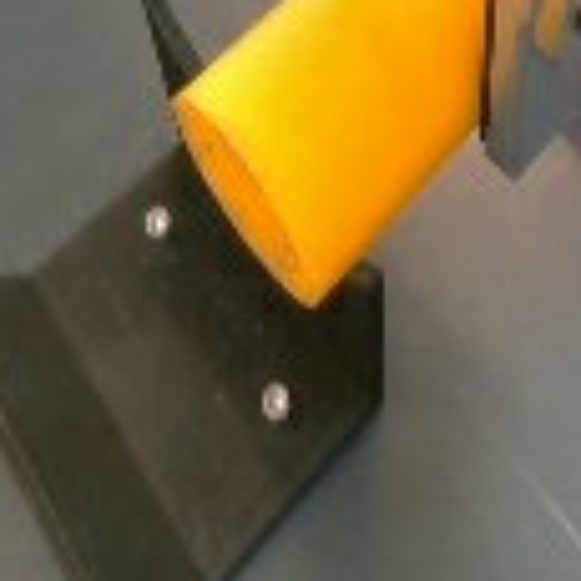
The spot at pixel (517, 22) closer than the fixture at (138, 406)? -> yes
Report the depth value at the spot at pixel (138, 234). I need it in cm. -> 32.4 cm
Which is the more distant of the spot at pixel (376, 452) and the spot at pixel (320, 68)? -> the spot at pixel (376, 452)
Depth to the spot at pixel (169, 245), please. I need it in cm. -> 32.0 cm
